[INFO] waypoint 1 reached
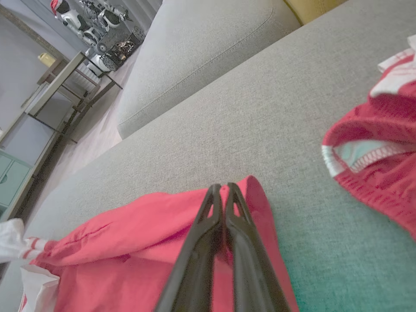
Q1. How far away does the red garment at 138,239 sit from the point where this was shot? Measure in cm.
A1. From where the picture was taken, the red garment at 138,239 is about 16.0 cm away.

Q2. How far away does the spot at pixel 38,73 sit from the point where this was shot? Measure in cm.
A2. The camera sees the spot at pixel 38,73 at a depth of 280.4 cm.

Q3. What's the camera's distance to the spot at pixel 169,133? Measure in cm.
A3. The spot at pixel 169,133 is at a depth of 32.0 cm.

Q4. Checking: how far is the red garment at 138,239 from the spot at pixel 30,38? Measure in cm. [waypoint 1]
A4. Going straight from the red garment at 138,239 to the spot at pixel 30,38 covers 387.2 cm.

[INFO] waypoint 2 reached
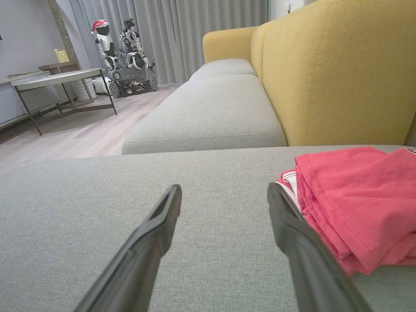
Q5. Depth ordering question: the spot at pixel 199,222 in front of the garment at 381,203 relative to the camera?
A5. no

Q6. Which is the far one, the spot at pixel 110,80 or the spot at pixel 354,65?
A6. As for the spot at pixel 110,80 and the spot at pixel 354,65, the farther away is the spot at pixel 110,80.

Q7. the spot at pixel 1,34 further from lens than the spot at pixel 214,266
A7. yes

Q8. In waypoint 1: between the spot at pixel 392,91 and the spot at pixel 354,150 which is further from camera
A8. Out of the spot at pixel 392,91 and the spot at pixel 354,150, the one further from the camera is the spot at pixel 354,150.

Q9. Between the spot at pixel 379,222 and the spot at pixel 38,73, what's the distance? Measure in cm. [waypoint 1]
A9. The spot at pixel 379,222 and the spot at pixel 38,73 sit about 364.5 cm from each other.

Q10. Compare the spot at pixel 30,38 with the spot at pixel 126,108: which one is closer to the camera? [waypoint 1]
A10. Of the spot at pixel 30,38 and the spot at pixel 126,108, the lower depth value goes to the spot at pixel 126,108.

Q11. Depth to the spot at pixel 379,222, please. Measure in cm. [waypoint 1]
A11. Along the camera's viewing axis, the spot at pixel 379,222 is 10.9 cm out.

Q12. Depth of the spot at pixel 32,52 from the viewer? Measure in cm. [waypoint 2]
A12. The estimated depth of the spot at pixel 32,52 from the camera is 269.6 cm.

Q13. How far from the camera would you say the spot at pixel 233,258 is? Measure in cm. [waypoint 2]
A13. The spot at pixel 233,258 sits 23.3 cm from the camera.

